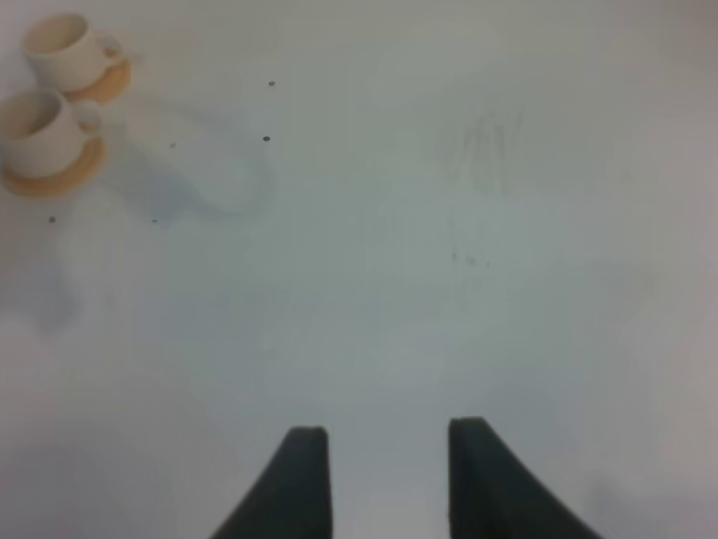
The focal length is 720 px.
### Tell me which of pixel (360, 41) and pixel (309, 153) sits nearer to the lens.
Pixel (309, 153).

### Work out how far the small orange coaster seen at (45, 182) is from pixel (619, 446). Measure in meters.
~0.292 metres.

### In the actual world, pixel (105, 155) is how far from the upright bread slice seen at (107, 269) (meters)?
I can't tell, because I don't see any upright bread slice.

